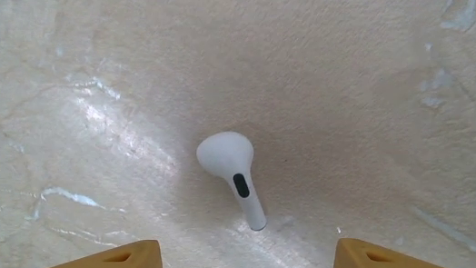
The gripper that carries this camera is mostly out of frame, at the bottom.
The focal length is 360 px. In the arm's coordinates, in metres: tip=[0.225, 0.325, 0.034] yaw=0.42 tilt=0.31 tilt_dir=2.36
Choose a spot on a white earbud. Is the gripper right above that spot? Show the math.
White earbud: at (230, 170)
Where the gripper would land: (257, 219)
Error right in the image ~ -0.006 m
Error up in the image ~ 0.020 m
Image right, in the arm's axes = (cos(yaw), sin(yaw)) = (cos(0.42), sin(0.42)) = (0.913, 0.408)
Image up, in the arm's axes = (-sin(yaw), cos(yaw)) = (-0.408, 0.913)
Move = error right * image right + error up * image up = -0.006 * (0.913, 0.408) + 0.020 * (-0.408, 0.913) = (-0.014, 0.016) m
New position = tip + move = (0.225, 0.325) + (-0.014, 0.016) = (0.211, 0.341) m
Length of the move = sqrt((-0.014)**2 + 0.016**2) = 0.021 m
Lined up (within 0.02 m)? 0.021 >= 0.02, so no
